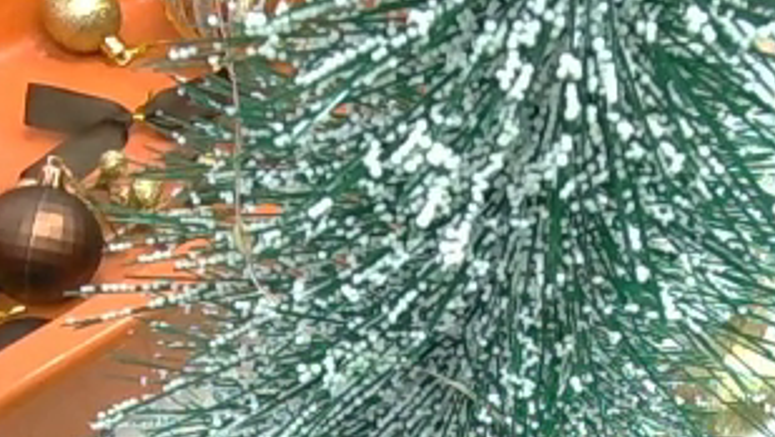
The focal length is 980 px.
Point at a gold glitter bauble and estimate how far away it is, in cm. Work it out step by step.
Location: (79, 6)
Opposite edges: (43, 15), (121, 15)
Size in the image = 121 - 43 = 78 px
Actual size ≈ 3.7 cm
Distance = focal length × actual size / size in the image = 980 × 3.7 / 78 = 46.5 cm
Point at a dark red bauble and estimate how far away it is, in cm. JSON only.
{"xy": [38, 237], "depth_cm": 38.7}
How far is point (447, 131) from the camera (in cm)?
11.5
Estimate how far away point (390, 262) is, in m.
0.128
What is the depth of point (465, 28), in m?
0.111
